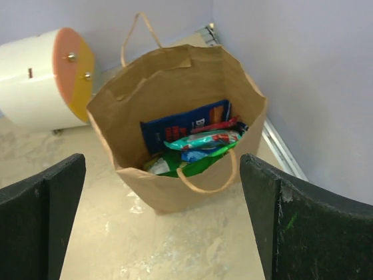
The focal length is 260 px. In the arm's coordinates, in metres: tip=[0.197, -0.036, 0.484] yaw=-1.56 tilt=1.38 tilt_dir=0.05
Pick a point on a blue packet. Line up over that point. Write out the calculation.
Blue packet: pixel (180, 128)
Where the gripper would land: (212, 239)
Error right in the picture ≈ -0.045 m
Error up in the picture ≈ 0.216 m
Picture right, in the arm's axes = (cos(yaw), sin(yaw)) = (cos(-1.56), sin(-1.56)) = (0.011, -1.000)
Picture up, in the arm's axes = (-sin(yaw), cos(yaw)) = (1.000, 0.011)
Move = error right * picture right + error up * picture up = -0.045 * (0.011, -1.000) + 0.216 * (1.000, 0.011) = (0.216, 0.047) m
Goal = tip + move = (0.197, -0.036) + (0.216, 0.047) = (0.413, 0.011) m
Length of the move = sqrt(0.216^2 + 0.047^2) = 0.221 m
Lined up before moving (within 0.02 m)? 0.221 >= 0.02, so no
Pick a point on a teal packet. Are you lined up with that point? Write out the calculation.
Teal packet: pixel (203, 141)
Where the gripper would land: (212, 239)
Error right in the picture ≈ 0.005 m (measured parallel to the ground, though from here the point appears left of the landing spot)
Error up in the picture ≈ 0.163 m
Picture right, in the arm's axes = (cos(yaw), sin(yaw)) = (cos(-1.56), sin(-1.56)) = (0.011, -1.000)
Picture up, in the arm's axes = (-sin(yaw), cos(yaw)) = (1.000, 0.011)
Move = error right * picture right + error up * picture up = 0.005 * (0.011, -1.000) + 0.163 * (1.000, 0.011) = (0.163, -0.003) m
Goal = tip + move = (0.197, -0.036) + (0.163, -0.003) = (0.360, -0.039) m
Length of the move = sqrt(0.163^2 + (-0.003)^2) = 0.163 m
Lined up (within 0.02 m)? 0.163 >= 0.02, so no
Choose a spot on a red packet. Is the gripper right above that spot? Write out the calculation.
Red packet: pixel (216, 126)
Where the gripper would land: (212, 239)
Error right in the picture ≈ 0.033 m
Error up in the picture ≈ 0.206 m
Picture right, in the arm's axes = (cos(yaw), sin(yaw)) = (cos(-1.56), sin(-1.56)) = (0.011, -1.000)
Picture up, in the arm's axes = (-sin(yaw), cos(yaw)) = (1.000, 0.011)
Move = error right * picture right + error up * picture up = 0.033 * (0.011, -1.000) + 0.206 * (1.000, 0.011) = (0.206, -0.031) m
Goal = tip + move = (0.197, -0.036) + (0.206, -0.031) = (0.403, -0.067) m
Length of the move = sqrt(0.206^2 + (-0.031)^2) = 0.208 m
Lined up (within 0.02 m)? 0.208 >= 0.02, so no
